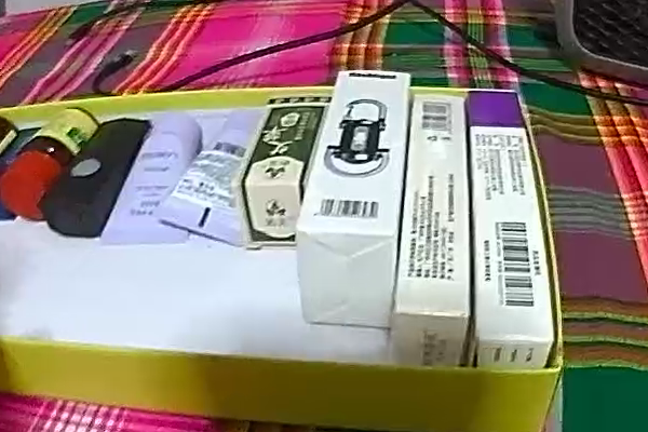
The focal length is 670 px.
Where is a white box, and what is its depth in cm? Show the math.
Location: (347, 229)
Edge pixels: (304, 193), (400, 201)
Apparent size = √((400 − 304)² + (201 − 193)²) = 96 px
Actual size ≈ 3.0 cm
Depth = focal length × actual size ÷ apparent size = 670 × 3.0 ÷ 96 = 20.9 cm
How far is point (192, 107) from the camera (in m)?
0.304
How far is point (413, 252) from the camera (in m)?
0.200
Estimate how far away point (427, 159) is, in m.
0.234
